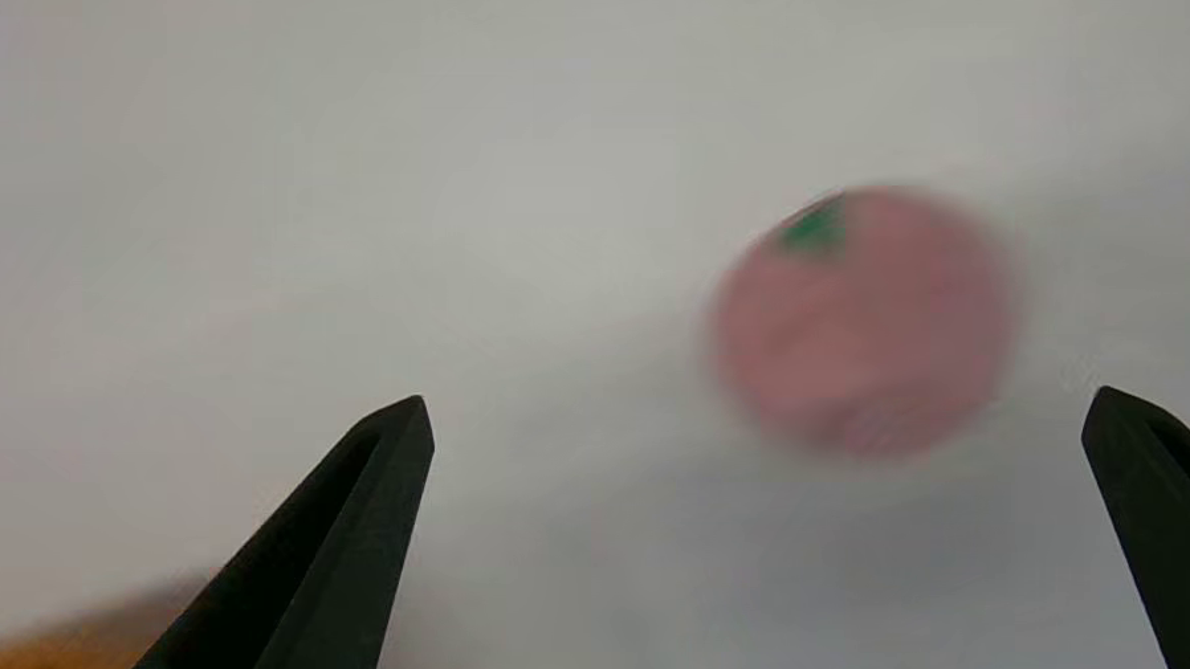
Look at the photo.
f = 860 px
Judging by the image, how wide do you think the peach at <863, 321> is in millimetres?
Answer: 87
